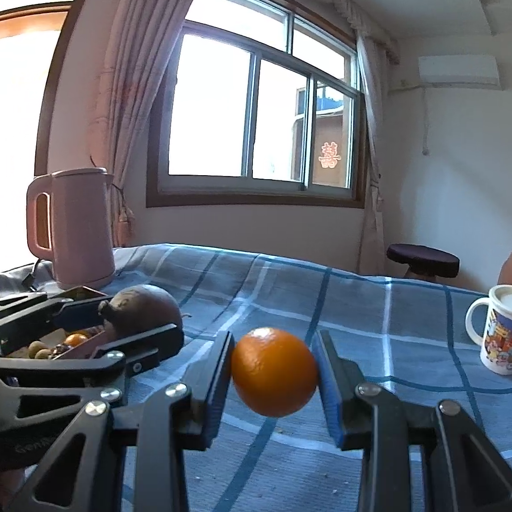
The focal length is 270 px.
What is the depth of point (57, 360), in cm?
8.4
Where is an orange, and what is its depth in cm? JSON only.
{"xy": [274, 371], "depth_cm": 9.4}
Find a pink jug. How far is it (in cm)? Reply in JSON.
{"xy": [73, 215], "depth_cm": 40.2}
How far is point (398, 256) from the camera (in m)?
1.929
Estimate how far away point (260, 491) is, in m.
0.138
